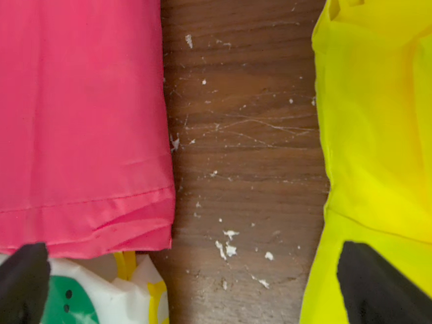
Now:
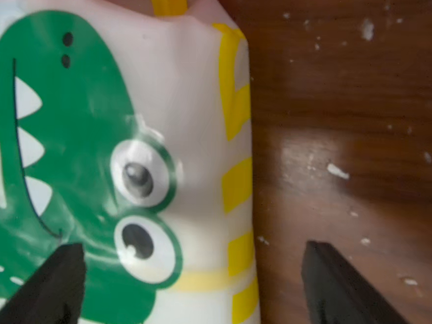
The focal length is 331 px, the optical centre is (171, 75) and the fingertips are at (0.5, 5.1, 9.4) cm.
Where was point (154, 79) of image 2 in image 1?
[116, 323]
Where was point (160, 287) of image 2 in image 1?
out of view
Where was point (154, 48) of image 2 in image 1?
[116, 305]
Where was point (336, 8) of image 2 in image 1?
[210, 271]
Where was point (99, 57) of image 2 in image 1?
[86, 307]
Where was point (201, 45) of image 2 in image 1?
[140, 303]
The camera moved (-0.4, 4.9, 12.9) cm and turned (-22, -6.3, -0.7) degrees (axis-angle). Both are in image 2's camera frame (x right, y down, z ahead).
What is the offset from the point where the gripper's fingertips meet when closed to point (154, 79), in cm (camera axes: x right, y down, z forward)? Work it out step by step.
Match in image 1: (116, 323)
Lens distortion: small, but non-square pixels can throw off triangulation
Estimated depth ≈ 9.9 cm
Right of the camera = (x - centre x) · depth / focal length = (154 - 171) · 9.9 / 331 = -0.5 cm
Down from the camera = (y - centre y) · depth / focal length = (79 - 75) · 9.9 / 331 = 0.1 cm
Offset = (right, down, depth) - fingertips = (-0.5, 0.1, 9.9) - (0.5, 5.1, 9.4) = (-1.0, -5.0, 0.5) cm
Between the fingers? no
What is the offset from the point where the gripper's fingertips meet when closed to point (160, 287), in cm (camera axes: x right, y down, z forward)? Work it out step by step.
Match in image 1: out of view, so can't triangulate
Estimated depth ≈ 11.2 cm
Right of the camera ≈ -0.4 cm
Down from the camera ≈ 6.7 cm
Offset = (right, down, depth) - fingertips = (-0.4, 6.7, 11.2) - (0.5, 5.1, 9.4) = (-0.9, 1.6, 1.8) cm
Between the fingers? no
